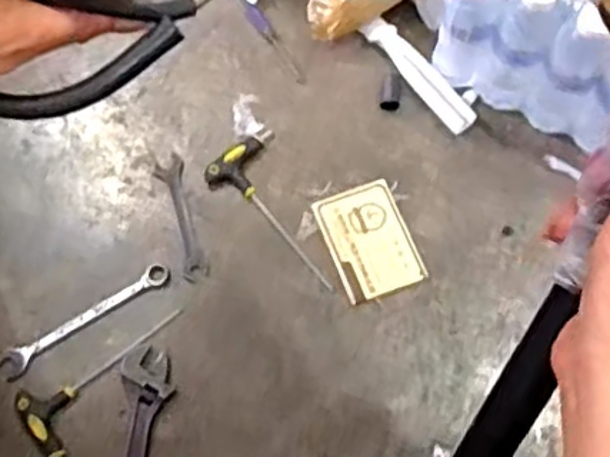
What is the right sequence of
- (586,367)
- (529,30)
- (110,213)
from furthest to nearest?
(110,213)
(529,30)
(586,367)

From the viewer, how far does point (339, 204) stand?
100.1 centimetres

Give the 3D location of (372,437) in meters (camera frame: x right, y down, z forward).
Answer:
(0.072, 0.226, 0.919)

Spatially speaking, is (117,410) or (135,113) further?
(135,113)

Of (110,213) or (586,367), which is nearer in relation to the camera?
(586,367)

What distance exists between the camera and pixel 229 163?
3.293 ft

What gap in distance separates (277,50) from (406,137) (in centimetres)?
20.0

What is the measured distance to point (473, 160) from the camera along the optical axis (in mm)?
1023

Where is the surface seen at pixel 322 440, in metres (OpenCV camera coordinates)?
(0.018, 0.228, 0.915)

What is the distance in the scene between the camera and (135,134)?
1039 mm

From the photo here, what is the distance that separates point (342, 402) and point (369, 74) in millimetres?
410

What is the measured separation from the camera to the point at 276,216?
997 mm

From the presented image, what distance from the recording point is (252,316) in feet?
3.164

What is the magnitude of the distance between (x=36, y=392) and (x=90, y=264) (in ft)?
0.509

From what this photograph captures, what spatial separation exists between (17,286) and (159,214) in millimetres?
181

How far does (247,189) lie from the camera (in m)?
1.004

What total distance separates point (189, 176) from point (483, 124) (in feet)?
1.210

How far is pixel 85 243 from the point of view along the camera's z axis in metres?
0.986

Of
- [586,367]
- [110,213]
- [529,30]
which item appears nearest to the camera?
[586,367]

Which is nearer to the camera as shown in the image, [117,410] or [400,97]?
[117,410]

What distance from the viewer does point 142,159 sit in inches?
40.50

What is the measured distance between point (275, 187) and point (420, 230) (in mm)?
179

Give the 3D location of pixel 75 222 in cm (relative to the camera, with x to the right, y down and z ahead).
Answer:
(-27.2, -0.8, 99.6)
